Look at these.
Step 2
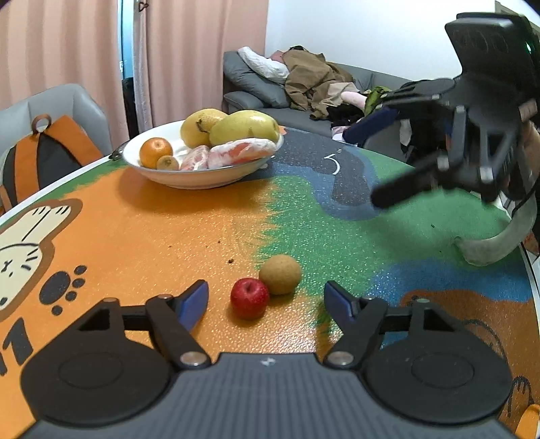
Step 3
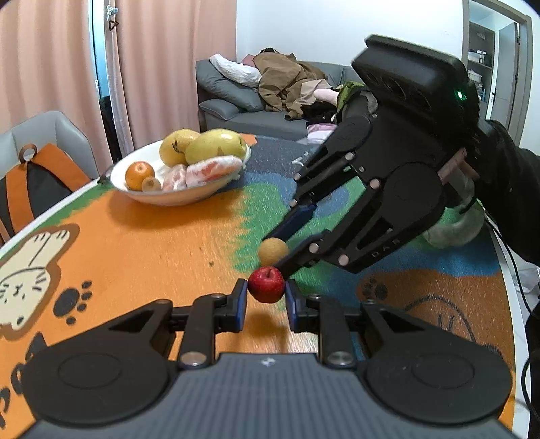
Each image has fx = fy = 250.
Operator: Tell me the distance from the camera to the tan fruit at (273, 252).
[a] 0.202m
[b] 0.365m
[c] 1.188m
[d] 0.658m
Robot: [a]
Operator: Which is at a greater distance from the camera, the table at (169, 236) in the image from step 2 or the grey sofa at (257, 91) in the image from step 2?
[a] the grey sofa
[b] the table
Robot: [a]
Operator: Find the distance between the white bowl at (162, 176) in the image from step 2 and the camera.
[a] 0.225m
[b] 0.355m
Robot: [a]
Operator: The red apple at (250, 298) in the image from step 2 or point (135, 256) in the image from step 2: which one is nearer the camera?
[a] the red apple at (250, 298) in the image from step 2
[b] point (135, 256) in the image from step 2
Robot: [a]
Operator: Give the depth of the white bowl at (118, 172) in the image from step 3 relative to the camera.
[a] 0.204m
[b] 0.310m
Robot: [b]
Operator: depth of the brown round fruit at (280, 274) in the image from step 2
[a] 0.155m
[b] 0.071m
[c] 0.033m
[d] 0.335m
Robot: [a]
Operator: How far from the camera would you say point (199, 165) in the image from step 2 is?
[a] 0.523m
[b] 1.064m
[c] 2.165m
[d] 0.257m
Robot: [d]
